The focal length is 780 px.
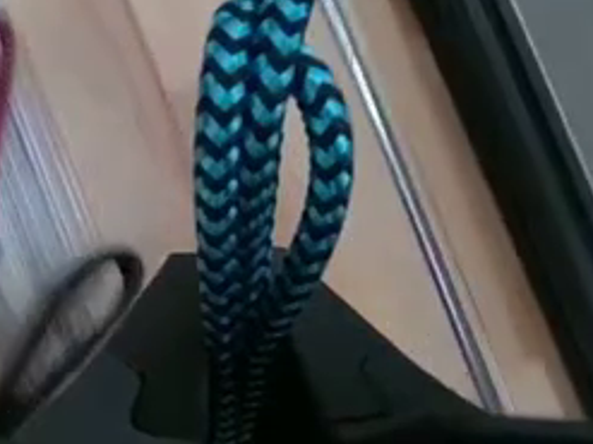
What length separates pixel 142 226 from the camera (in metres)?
0.206

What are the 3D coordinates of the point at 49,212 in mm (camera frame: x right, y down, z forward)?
(-63, -2, 192)

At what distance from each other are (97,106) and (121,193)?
24 mm

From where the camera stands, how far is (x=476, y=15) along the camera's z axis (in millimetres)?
262

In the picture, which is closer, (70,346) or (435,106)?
(70,346)

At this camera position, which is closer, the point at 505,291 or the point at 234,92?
the point at 234,92

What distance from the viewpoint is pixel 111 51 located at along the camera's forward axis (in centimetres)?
20.8

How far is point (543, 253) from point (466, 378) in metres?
0.049

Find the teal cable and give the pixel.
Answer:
(262, 178)

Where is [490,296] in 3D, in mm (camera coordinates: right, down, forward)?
(59, 23, 268)

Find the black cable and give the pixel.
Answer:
(66, 320)

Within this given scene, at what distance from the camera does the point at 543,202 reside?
0.269m

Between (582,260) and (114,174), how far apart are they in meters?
0.153

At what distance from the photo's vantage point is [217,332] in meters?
0.082

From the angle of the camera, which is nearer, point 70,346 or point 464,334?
point 70,346

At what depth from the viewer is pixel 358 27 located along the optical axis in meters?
0.257

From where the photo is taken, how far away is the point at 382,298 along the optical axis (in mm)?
245

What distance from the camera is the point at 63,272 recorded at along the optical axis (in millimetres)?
192
